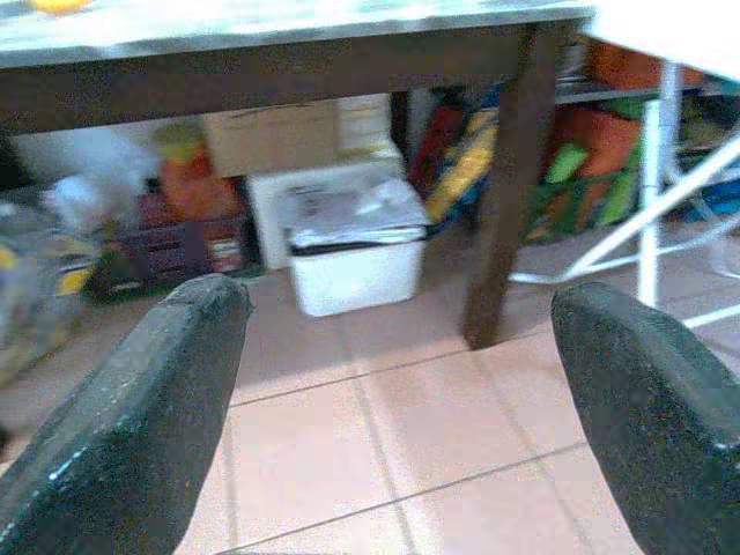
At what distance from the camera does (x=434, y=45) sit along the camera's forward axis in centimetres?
57.0

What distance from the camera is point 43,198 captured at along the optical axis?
1.001 meters

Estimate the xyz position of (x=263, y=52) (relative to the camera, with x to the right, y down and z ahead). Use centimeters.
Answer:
(-12.1, -24.7, 52.3)

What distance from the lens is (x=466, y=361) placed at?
0.998 m

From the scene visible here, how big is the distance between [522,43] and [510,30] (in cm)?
2.9

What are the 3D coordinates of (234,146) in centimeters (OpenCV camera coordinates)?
(-29.5, -27.3, 100.8)

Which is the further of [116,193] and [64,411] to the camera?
[116,193]

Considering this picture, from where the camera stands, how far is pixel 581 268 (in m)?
0.972

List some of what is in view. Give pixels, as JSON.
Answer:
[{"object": "table leg", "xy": [503, 184]}]

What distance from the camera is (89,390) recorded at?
0.207 feet

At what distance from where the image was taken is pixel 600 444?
8.5cm

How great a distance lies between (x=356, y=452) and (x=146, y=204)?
0.727 metres

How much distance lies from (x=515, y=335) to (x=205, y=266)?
2.513ft

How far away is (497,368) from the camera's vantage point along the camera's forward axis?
983 millimetres

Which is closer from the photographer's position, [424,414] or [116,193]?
[424,414]

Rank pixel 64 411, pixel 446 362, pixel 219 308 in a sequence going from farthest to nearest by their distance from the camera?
pixel 446 362 > pixel 219 308 > pixel 64 411

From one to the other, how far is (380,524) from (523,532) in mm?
231

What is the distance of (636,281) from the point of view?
3.876ft
